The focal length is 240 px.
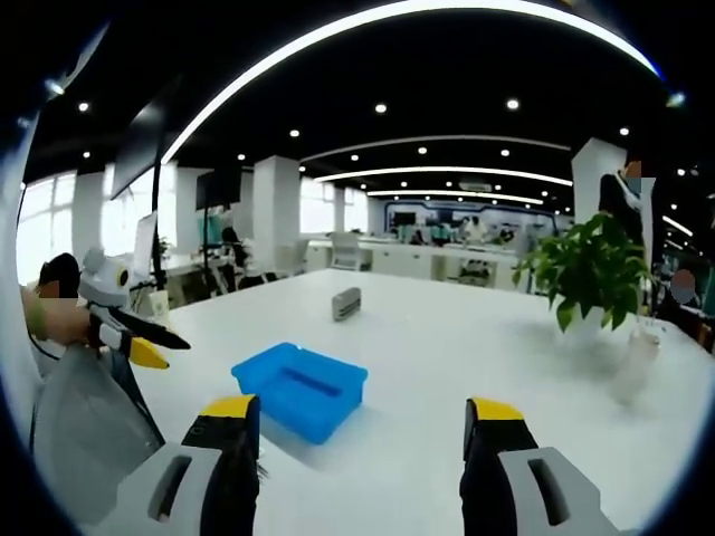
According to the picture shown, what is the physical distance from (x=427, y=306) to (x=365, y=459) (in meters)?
0.59

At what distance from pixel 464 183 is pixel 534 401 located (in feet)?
18.04

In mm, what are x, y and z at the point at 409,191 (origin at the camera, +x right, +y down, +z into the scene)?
(1197, -2321, 5281)

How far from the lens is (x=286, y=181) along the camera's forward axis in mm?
4023

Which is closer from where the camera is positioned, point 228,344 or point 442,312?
point 228,344

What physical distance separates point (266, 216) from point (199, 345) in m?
4.04

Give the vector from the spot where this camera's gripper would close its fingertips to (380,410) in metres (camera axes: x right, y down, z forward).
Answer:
(0.025, 0.112, 0.175)

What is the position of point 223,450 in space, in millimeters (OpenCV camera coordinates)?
(-64, 77, 78)

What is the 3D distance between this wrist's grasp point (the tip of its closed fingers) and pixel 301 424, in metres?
0.16

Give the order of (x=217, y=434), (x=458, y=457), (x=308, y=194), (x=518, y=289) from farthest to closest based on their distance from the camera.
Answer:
(x=308, y=194)
(x=518, y=289)
(x=458, y=457)
(x=217, y=434)

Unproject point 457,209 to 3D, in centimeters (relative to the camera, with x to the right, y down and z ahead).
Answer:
(228.3, -182.9, 497.2)

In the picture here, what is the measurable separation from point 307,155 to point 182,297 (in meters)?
3.45

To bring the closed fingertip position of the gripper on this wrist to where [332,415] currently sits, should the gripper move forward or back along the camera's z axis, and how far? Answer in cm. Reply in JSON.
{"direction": "forward", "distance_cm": 11.7}

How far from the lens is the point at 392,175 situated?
17.782 ft

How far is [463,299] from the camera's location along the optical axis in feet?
2.70

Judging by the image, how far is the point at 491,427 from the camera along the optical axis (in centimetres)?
9.8

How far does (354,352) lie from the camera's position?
0.47m

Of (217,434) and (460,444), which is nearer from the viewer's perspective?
(217,434)

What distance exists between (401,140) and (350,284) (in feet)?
11.19

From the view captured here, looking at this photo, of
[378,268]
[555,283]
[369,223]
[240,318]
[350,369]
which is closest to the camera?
[350,369]

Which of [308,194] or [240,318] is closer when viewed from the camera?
[240,318]

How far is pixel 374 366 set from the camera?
41.4 centimetres

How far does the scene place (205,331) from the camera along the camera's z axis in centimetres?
50.9

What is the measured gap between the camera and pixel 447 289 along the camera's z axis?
3.177 ft

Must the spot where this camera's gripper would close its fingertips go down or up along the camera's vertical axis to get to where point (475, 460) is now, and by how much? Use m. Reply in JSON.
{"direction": "down", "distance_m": 0.027}

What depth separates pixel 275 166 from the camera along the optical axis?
370.6cm

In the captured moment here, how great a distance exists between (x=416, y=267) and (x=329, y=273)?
5.592 ft
